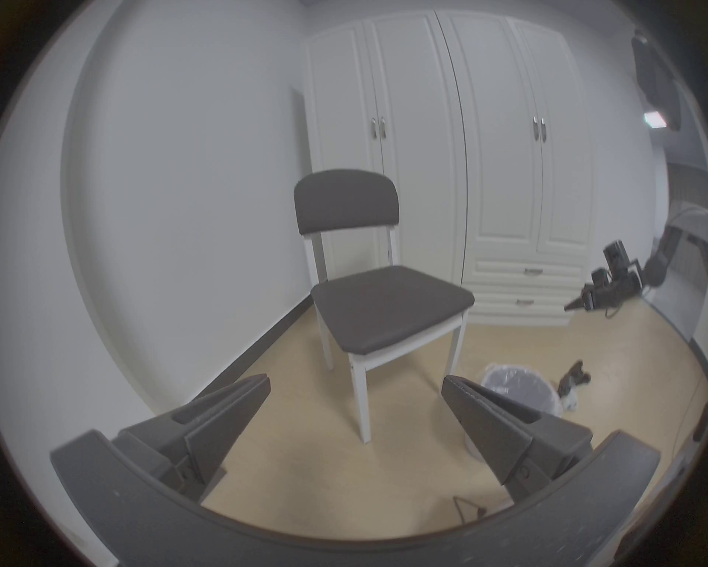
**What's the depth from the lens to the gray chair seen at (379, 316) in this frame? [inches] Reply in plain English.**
Along the camera's viewing axis, the gray chair seen at (379, 316) is 17 inches out.

